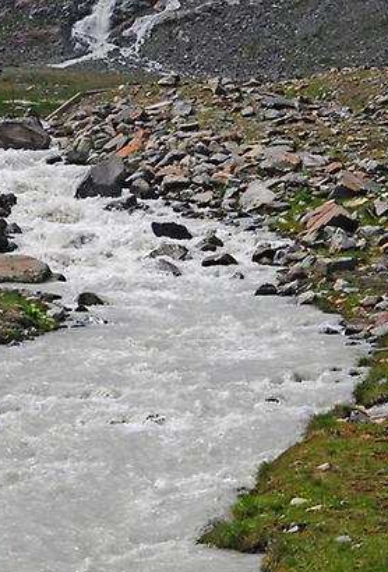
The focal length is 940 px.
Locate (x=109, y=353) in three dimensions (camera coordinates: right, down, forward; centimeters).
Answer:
(-299, 239, 3325)

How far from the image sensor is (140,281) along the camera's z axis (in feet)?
143

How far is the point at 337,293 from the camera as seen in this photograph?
39.1m

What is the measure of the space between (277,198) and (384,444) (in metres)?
30.6

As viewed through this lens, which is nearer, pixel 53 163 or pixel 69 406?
pixel 69 406

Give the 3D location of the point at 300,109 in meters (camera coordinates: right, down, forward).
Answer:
(7.52, -12.44, 66.98)

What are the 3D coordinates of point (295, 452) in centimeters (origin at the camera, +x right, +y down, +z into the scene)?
(259, 427, 2414)

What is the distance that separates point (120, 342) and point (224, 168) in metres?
26.4

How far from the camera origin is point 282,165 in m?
57.2

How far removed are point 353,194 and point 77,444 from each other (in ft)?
97.3

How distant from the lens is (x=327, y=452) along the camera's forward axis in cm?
2359

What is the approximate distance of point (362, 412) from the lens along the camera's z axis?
2660cm

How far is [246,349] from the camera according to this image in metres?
33.6

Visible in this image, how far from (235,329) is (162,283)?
8089 millimetres

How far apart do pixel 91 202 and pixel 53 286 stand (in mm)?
15074

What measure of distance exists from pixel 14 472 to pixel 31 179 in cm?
4171

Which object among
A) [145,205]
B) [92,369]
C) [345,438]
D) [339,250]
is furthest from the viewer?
[145,205]

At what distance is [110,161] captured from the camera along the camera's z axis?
60.4 meters

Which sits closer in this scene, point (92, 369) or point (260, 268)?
point (92, 369)

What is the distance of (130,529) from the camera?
815 inches

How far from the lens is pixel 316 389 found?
95.8ft

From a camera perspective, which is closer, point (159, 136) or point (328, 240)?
point (328, 240)

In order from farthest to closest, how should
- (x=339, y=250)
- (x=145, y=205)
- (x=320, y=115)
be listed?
1. (x=320, y=115)
2. (x=145, y=205)
3. (x=339, y=250)
